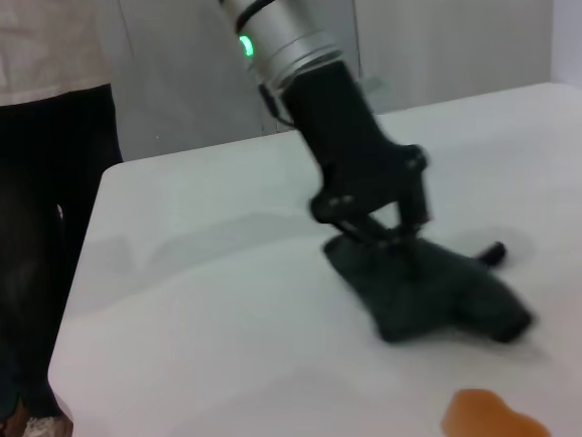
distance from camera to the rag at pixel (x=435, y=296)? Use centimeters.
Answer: Around 37.0 centimeters.
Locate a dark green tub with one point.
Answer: No dark green tub in view, so I can't say.
